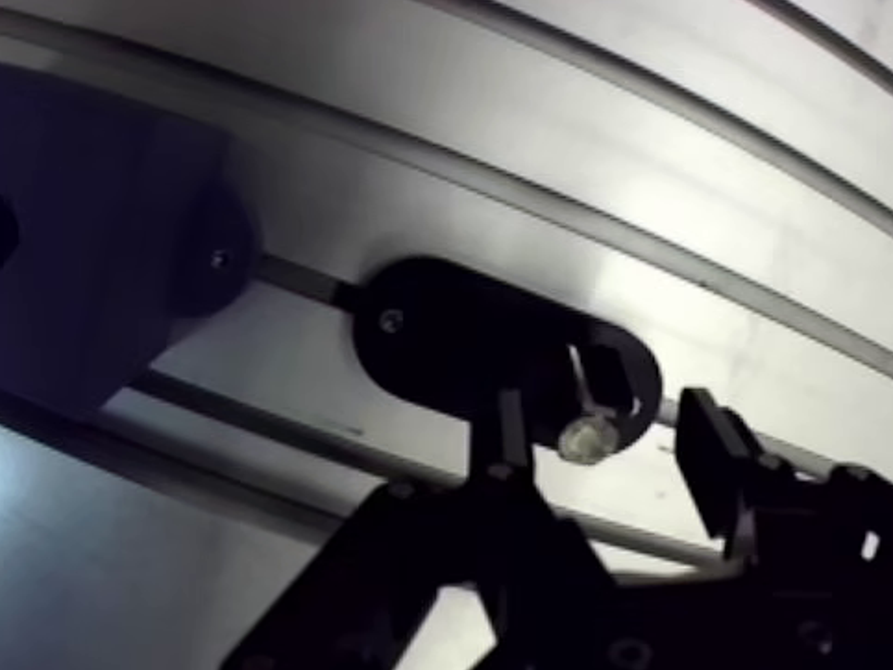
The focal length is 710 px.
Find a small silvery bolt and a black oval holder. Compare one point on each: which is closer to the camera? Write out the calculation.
Small silvery bolt: pixel (583, 435), depth ≈ 18.6 cm
Black oval holder: pixel (439, 335), depth ≈ 21.6 cm
Depths: 18.6 < 21.6
Closer to the camera: small silvery bolt
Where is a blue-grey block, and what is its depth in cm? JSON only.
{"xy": [69, 252], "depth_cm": 14.1}
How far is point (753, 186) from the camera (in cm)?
22.7
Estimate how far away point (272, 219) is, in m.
0.212
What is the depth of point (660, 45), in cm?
21.2
